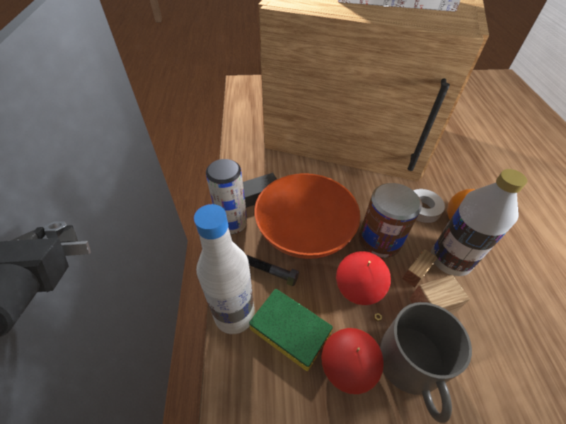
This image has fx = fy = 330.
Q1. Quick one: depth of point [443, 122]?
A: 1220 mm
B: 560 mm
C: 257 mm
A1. B

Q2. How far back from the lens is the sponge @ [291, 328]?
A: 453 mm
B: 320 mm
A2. A

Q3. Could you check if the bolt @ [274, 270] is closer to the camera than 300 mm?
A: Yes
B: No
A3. B

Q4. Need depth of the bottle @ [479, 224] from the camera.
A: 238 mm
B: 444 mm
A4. B

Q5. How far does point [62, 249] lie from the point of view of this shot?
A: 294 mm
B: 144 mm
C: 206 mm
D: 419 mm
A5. D

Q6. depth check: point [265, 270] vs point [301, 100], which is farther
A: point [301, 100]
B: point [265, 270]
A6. A

